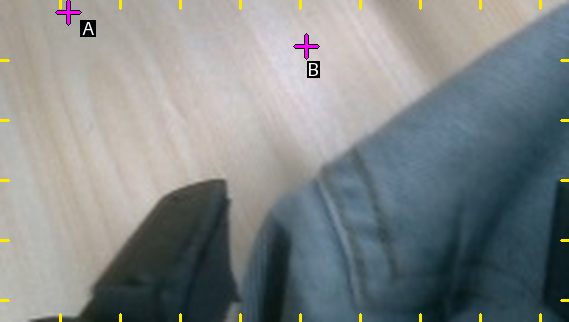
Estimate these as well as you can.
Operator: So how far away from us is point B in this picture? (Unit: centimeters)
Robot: Roughly 17.6 cm from the viewpoint.
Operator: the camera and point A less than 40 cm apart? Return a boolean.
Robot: true
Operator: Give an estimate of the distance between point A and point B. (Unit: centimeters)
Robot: It comes to 6.6 cm.
